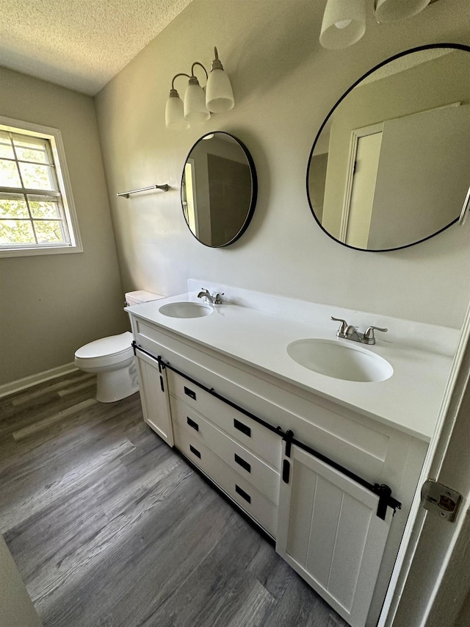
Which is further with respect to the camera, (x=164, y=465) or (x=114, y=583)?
(x=164, y=465)

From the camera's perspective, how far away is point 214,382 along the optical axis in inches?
43.0

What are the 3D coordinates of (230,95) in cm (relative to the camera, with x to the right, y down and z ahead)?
(-2, -108, 121)

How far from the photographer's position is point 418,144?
0.86 metres

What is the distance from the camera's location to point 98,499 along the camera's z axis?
4.30 feet

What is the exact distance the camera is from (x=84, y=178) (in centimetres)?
233

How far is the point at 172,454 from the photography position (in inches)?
61.2

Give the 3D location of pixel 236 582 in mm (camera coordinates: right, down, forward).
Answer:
(7, 1088, 987)

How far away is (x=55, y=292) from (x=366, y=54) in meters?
2.74

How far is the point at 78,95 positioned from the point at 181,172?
56.6 inches

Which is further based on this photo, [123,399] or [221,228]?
[123,399]

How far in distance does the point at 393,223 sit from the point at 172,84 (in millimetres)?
1513

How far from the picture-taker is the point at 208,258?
5.58 ft

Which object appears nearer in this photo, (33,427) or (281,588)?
(281,588)

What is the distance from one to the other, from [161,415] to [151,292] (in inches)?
47.9

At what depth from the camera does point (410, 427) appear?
589mm

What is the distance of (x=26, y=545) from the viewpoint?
1.12 metres

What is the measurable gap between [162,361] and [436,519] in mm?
1228

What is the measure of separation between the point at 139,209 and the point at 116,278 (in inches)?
36.3

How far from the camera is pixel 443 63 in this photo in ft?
2.56

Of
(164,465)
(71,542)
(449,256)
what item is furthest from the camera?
(164,465)

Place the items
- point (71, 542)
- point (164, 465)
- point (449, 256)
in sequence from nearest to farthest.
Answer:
1. point (449, 256)
2. point (71, 542)
3. point (164, 465)

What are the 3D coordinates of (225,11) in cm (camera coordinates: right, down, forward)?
(-5, -149, 121)
